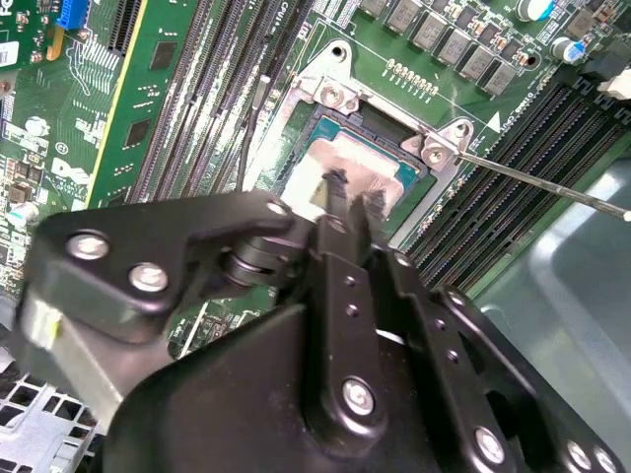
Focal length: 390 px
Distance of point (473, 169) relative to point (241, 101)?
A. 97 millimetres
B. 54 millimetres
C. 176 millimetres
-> A
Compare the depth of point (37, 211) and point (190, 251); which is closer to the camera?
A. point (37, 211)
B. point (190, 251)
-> B
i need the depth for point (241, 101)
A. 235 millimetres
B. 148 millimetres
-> B
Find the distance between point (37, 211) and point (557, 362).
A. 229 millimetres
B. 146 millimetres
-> A
